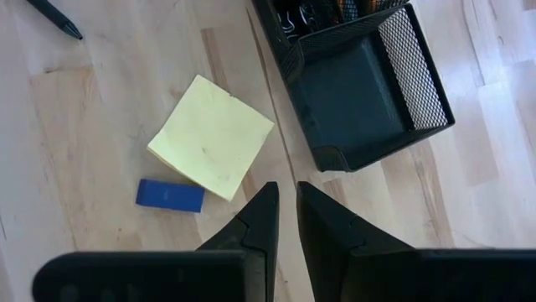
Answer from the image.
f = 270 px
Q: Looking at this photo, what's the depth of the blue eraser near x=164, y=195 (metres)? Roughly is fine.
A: Approximately 0.21 metres
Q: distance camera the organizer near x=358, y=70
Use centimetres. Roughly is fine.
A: Approximately 25 centimetres
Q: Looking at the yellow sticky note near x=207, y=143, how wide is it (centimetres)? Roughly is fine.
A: Approximately 8 centimetres
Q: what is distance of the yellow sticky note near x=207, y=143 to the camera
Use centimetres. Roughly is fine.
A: Approximately 22 centimetres
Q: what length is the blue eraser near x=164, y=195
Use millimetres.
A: Approximately 48 millimetres
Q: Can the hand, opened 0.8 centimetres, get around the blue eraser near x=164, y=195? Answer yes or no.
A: No
